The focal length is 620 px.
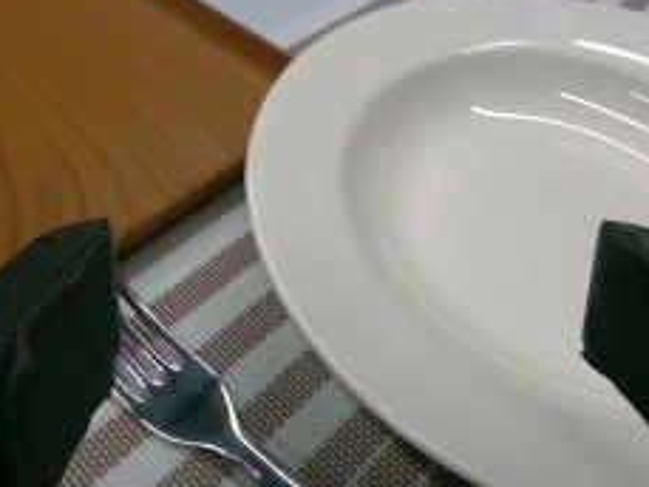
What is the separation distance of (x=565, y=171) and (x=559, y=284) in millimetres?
51

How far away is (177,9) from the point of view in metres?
0.280

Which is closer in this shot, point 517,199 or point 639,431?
point 639,431

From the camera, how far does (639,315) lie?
0.082 meters

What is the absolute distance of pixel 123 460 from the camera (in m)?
0.158

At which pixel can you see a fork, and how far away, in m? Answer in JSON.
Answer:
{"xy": [196, 409], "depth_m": 0.167}

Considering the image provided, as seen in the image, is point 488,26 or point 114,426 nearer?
point 114,426

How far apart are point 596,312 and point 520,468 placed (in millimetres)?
55

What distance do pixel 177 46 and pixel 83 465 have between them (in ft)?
0.595

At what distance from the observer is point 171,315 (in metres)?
0.186

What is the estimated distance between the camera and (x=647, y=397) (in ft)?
0.274

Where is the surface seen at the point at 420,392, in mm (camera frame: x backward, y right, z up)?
(-144, 22, -34)

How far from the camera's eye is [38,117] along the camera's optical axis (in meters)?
0.233

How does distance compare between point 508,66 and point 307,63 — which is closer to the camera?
point 307,63

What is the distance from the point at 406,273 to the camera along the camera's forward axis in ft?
0.628

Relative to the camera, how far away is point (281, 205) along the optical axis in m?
0.174

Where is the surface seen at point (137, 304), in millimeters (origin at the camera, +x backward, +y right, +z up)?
(-187, -57, -18)

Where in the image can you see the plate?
[607,208]

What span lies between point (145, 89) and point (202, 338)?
11.8cm
